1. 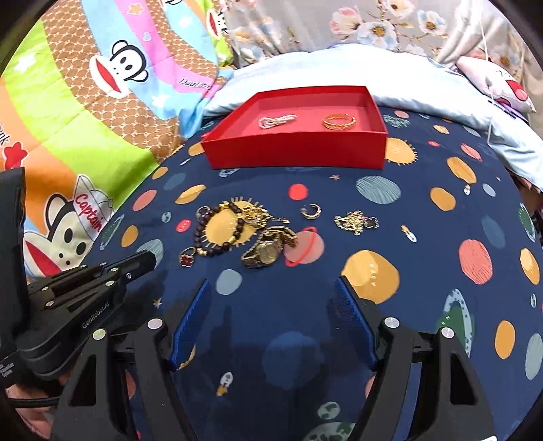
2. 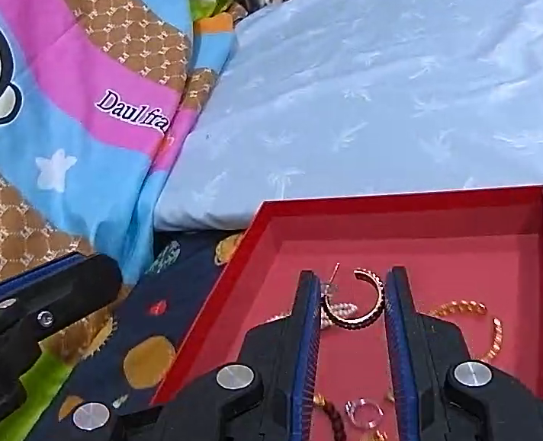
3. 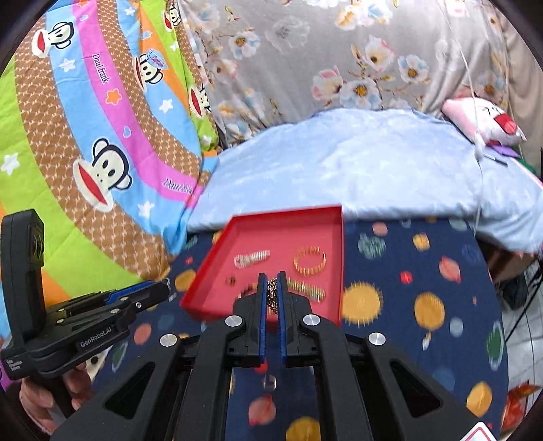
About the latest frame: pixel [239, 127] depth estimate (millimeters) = 1141
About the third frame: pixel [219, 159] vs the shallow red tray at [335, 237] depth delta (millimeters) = 518
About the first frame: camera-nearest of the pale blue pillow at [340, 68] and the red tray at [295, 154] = red tray
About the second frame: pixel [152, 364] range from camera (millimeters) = 397
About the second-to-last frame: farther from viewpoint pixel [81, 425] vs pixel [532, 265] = pixel [532, 265]
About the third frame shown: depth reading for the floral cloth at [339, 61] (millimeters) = 733
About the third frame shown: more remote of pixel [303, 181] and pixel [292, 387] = pixel [303, 181]
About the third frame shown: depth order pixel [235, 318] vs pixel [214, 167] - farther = pixel [214, 167]
